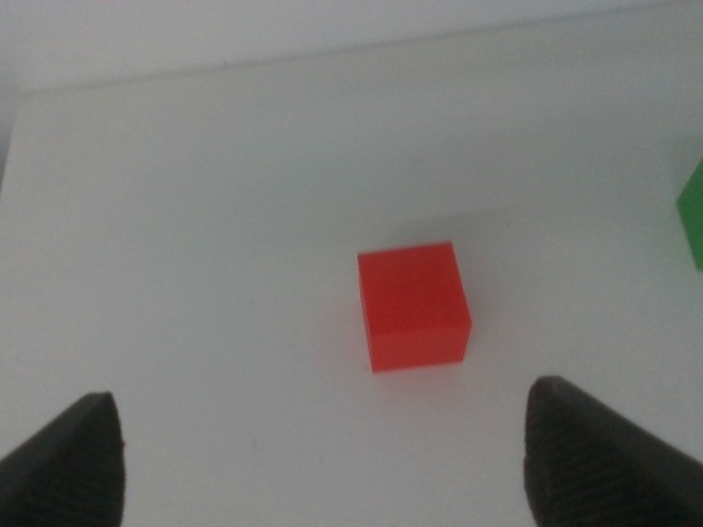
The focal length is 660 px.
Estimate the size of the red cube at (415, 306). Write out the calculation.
Real span ≈ 6.6 cm
Endpoints: (408, 247), (423, 364)
Apparent span = √((423 - 408)² + (364 - 247)²) = 118 px
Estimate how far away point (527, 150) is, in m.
0.45
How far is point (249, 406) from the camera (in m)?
0.37
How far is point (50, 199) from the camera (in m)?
0.47
